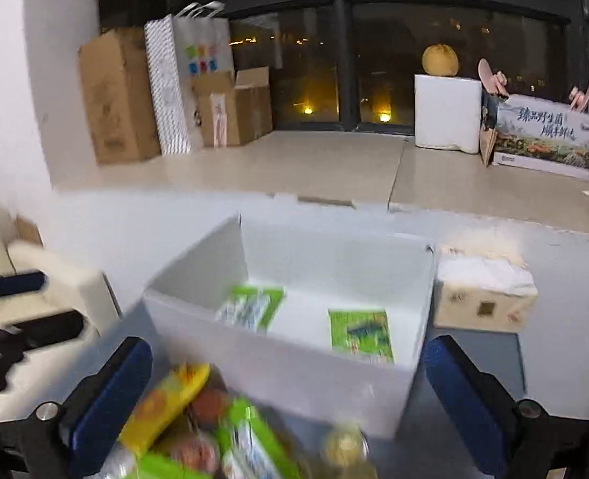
Which is closer: the surface at <154, 382>, the surface at <411, 223>?
1. the surface at <154, 382> 2. the surface at <411, 223>
Answer: 1. the surface at <154, 382>
Which is closer: the surface at <210, 323>, the surface at <463, 325>?
1. the surface at <463, 325> 2. the surface at <210, 323>
Answer: 2. the surface at <210, 323>
Which is closer: the surface at <432, 166>, the surface at <245, 361>?
1. the surface at <245, 361> 2. the surface at <432, 166>
Answer: 1. the surface at <245, 361>
